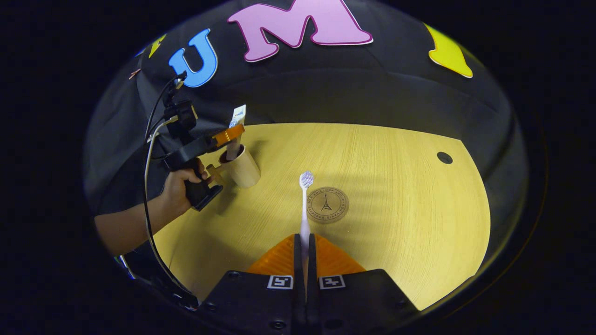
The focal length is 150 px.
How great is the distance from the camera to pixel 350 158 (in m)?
0.386

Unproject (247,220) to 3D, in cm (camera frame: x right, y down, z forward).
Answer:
(-12.0, 13.0, 31.8)

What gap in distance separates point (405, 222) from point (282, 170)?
1.115 ft

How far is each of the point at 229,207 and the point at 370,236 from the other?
343 mm

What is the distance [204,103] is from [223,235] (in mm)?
657

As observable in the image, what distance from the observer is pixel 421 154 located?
1.068 ft

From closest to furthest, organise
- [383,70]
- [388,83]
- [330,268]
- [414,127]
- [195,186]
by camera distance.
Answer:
[330,268]
[195,186]
[383,70]
[388,83]
[414,127]

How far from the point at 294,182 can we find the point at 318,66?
367 millimetres

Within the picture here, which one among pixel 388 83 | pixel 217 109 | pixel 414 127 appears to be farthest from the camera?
pixel 217 109

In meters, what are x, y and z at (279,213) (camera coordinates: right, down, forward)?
(-0.042, 0.105, 0.315)

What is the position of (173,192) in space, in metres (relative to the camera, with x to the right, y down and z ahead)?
(-0.198, 0.038, 0.175)

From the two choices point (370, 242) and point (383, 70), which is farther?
point (383, 70)

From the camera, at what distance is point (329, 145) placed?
17.72 inches

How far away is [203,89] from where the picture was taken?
45.3cm

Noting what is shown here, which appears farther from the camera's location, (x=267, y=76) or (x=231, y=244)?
(x=267, y=76)

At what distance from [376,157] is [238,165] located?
358 mm

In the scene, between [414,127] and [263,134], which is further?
[263,134]

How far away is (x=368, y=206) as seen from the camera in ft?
0.901

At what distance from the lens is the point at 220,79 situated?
0.402 metres

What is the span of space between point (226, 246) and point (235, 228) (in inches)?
2.18

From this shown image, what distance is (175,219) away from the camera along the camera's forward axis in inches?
14.24

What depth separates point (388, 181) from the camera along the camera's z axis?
303 mm

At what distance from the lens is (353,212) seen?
10.79 inches
